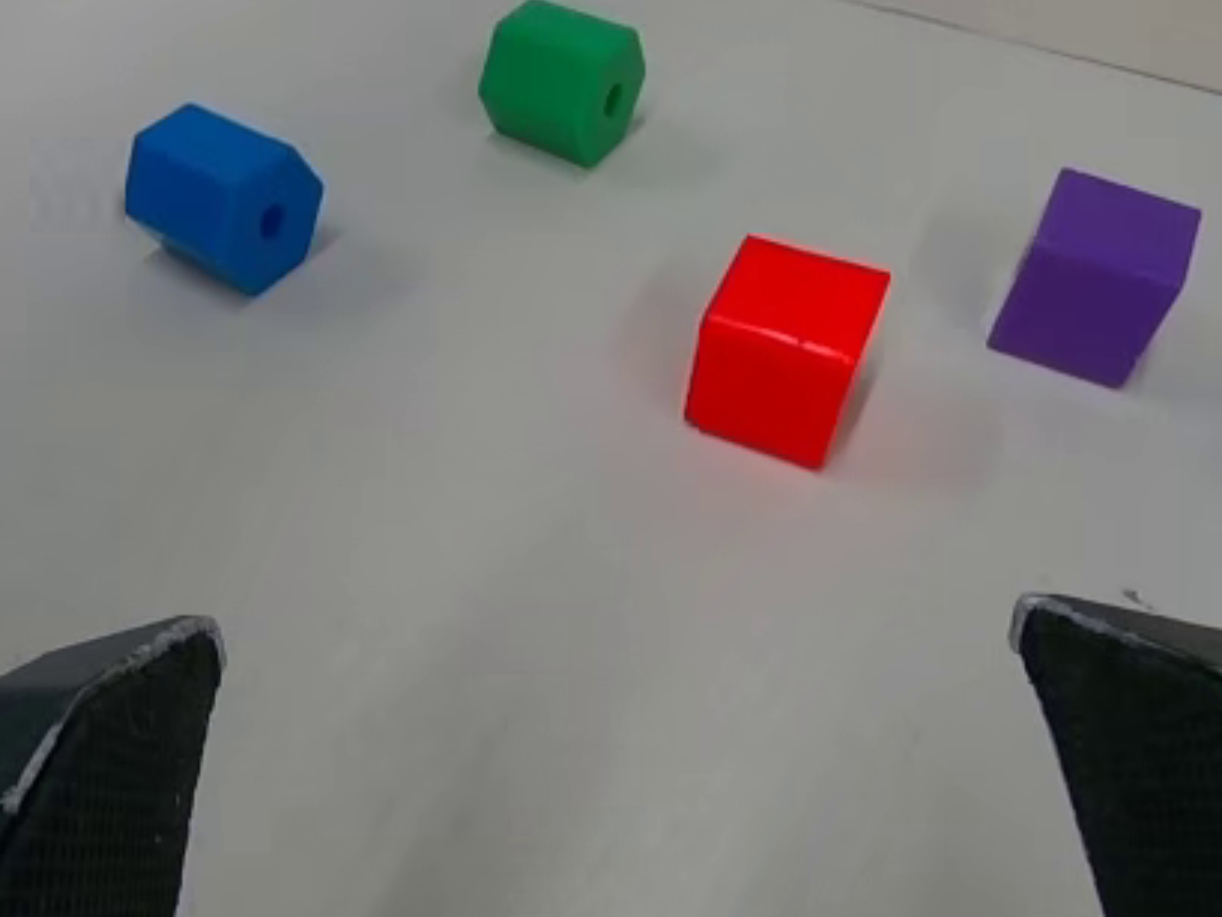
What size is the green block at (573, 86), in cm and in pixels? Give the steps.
Physical span: about 3.8 cm
Opposite edges: (489, 58), (634, 106)
Span in pixels = sqrt((634 - 489)^2 + (106 - 58)^2) = 153 px
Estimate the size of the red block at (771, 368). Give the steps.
Physical span: about 3.7 cm
Opposite edges: (745, 442), (813, 254)
Span in pixels = sqrt((813 - 745)^2 + (442 - 254)^2) = 200 px
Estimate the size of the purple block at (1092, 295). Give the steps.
Physical span: about 3.8 cm
Opposite edges: (1061, 369), (1138, 191)
Span in pixels = sqrt((1138 - 1061)^2 + (369 - 191)^2) = 194 px
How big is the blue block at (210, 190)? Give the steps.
Physical span: about 4.0 cm
Opposite edges: (132, 151), (311, 241)
Span in pixels = sqrt((311 - 132)^2 + (241 - 151)^2) = 200 px
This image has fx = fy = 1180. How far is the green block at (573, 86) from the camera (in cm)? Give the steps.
Distance from the camera = focal length * physical span / span in pixels = 1180 * 3.8 / 153 = 29.3 cm
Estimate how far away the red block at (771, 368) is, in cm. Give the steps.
Distance from the camera = focal length * physical span / span in pixels = 1180 * 3.7 / 200 = 21.8 cm
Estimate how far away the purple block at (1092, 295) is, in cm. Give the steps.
Distance from the camera = focal length * physical span / span in pixels = 1180 * 3.8 / 194 = 23.1 cm
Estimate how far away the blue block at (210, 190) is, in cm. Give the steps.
Distance from the camera = focal length * physical span / span in pixels = 1180 * 4.0 / 200 = 23.6 cm
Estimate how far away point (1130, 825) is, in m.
0.086
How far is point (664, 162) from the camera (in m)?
0.291
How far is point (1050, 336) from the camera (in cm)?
23.8
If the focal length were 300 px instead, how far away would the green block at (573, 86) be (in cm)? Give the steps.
Distance from the camera = focal length * physical span / span in pixels = 300 * 3.8 / 153 = 7.5 cm
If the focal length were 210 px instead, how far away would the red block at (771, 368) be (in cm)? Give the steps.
Distance from the camera = focal length * physical span / span in pixels = 210 * 3.7 / 200 = 3.9 cm
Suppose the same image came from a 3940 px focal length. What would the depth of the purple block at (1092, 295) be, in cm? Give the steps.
Distance from the camera = focal length * physical span / span in pixels = 3940 * 3.8 / 194 = 77.2 cm
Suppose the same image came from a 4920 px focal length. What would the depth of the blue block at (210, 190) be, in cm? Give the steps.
Distance from the camera = focal length * physical span / span in pixels = 4920 * 4.0 / 200 = 98.4 cm
